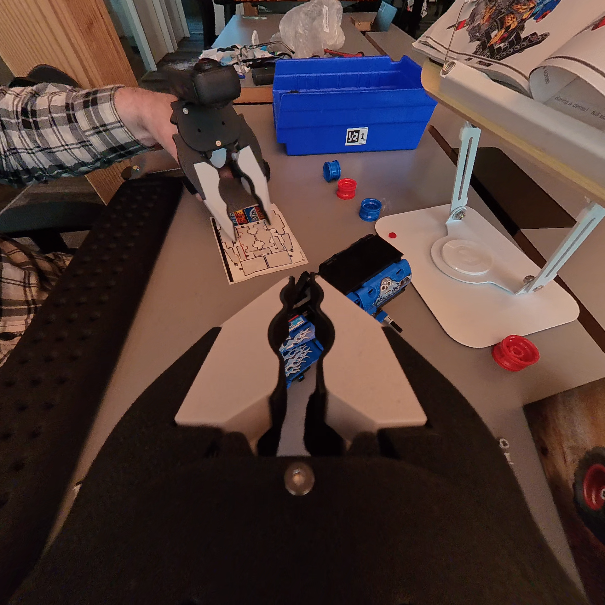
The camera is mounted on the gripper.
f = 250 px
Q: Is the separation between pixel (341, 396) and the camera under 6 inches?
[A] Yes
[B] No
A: [A]
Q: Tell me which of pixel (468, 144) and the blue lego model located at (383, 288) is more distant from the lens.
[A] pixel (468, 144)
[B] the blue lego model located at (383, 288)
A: [A]
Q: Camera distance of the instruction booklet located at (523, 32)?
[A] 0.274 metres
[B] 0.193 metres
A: [B]
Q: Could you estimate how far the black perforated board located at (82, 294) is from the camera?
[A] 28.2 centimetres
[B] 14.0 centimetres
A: [A]
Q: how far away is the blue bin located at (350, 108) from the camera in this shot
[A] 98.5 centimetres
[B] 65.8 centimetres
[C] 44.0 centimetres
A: [C]
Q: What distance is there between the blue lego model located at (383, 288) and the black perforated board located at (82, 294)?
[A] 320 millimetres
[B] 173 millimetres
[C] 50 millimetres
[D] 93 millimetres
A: [A]
